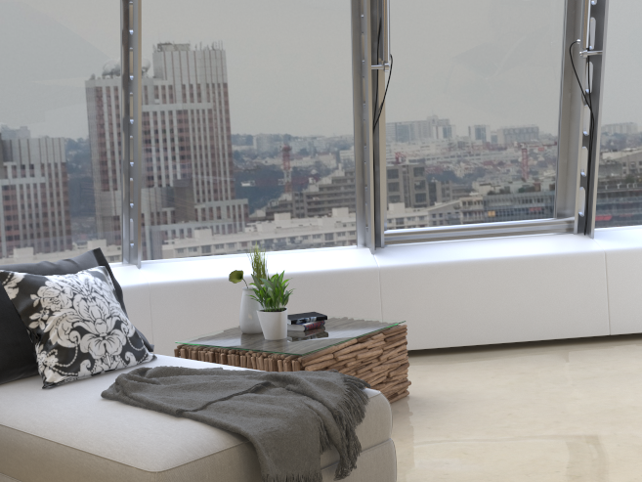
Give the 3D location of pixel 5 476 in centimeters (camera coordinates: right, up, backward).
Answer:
(-119, -89, -323)

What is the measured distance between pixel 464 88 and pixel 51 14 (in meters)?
2.82

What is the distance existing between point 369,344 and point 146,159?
7.51 feet

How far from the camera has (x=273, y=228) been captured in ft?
20.5

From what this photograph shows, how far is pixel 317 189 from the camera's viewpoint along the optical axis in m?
6.18

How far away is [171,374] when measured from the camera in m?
3.48

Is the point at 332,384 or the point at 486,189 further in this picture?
the point at 486,189

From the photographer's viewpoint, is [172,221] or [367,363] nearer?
[367,363]

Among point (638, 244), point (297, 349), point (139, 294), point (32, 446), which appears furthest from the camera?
point (638, 244)

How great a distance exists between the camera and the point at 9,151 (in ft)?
17.7

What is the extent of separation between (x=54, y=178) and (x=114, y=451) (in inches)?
128

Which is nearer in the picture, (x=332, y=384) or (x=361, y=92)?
(x=332, y=384)

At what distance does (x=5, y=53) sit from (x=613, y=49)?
406cm

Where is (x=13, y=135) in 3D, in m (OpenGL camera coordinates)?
(-1.96, 0.67, -5.39)

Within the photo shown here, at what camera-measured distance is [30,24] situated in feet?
17.2

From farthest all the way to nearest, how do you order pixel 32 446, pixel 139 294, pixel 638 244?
pixel 638 244 > pixel 139 294 > pixel 32 446

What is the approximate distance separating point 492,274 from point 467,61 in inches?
57.7

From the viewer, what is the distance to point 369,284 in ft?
19.2

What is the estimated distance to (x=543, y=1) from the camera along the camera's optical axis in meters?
5.90

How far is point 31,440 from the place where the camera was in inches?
121

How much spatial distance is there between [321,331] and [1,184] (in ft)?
7.68

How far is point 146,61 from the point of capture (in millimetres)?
5733

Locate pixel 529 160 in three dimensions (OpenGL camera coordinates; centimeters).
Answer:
(148, 58, -629)
